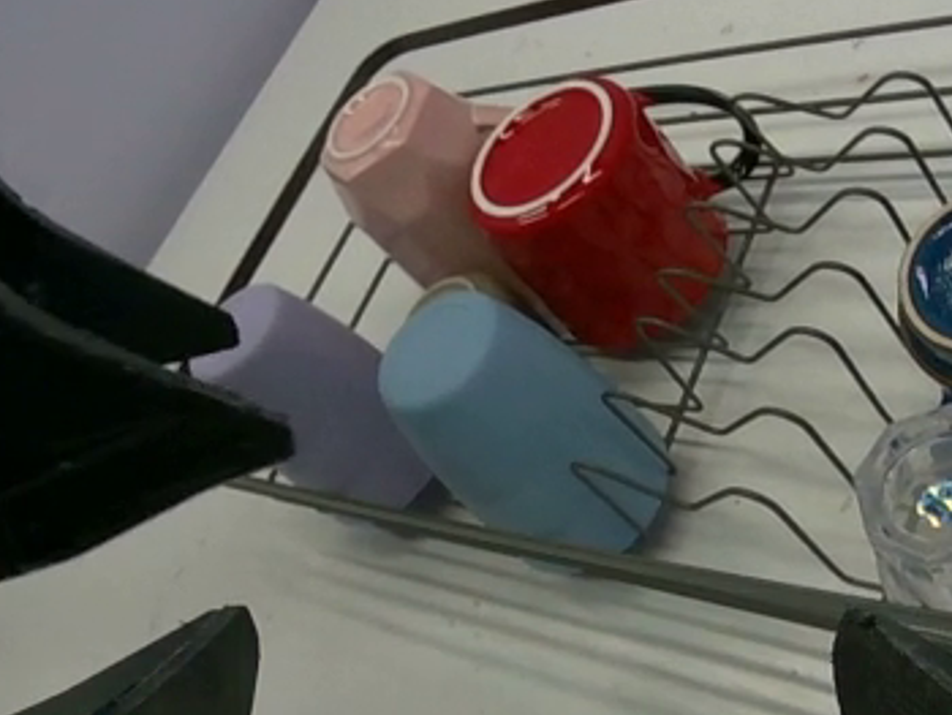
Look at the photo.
(1) Drag the lavender tumbler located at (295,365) horizontally toward the nearest side edge of the frame. Which of its sides is at the back, right or left?
Solution: Right.
(2) Seen from the camera, which direction should I sweep my arm to get from the cup over to the lavender tumbler: left or right?
Solution: Left.
